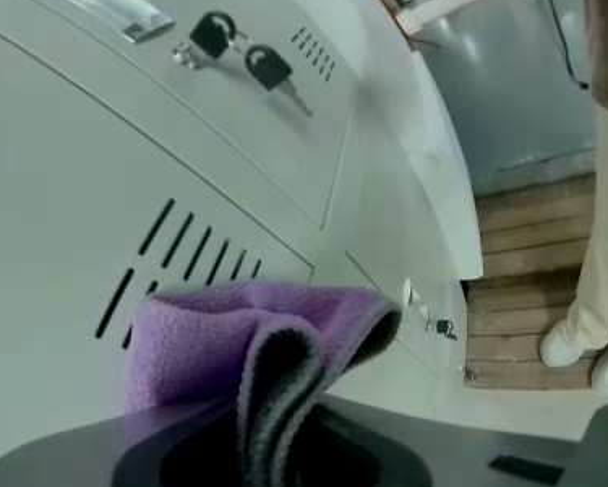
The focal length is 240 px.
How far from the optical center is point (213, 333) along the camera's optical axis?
0.10 metres

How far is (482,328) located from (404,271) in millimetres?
693

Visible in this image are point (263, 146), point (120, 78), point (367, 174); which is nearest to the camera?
point (120, 78)

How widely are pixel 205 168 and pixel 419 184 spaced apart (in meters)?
0.44

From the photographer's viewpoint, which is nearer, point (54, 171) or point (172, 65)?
point (54, 171)

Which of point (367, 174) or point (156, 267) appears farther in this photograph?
point (367, 174)

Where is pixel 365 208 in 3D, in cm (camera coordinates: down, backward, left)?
(-3.5, -24.7, -6.1)

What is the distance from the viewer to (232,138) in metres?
0.13

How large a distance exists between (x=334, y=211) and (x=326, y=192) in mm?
17

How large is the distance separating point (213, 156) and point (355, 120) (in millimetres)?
218

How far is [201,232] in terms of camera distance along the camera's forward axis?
0.11 m

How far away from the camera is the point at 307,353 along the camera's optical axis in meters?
0.08

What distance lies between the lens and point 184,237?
9.9 centimetres

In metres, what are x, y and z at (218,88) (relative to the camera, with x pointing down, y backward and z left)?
(-0.095, -0.131, 0.048)

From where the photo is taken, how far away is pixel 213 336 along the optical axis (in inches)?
3.78

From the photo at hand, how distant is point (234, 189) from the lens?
126 millimetres

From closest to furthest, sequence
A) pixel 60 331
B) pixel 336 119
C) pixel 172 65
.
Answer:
pixel 60 331, pixel 172 65, pixel 336 119

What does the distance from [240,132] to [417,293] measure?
0.32 meters

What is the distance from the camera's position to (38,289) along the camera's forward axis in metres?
0.05

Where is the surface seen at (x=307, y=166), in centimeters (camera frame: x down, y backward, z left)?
(-5.8, -18.2, -0.3)

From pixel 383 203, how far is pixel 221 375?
0.842 feet

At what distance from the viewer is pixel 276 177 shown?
0.503 ft

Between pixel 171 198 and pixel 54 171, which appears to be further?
pixel 171 198
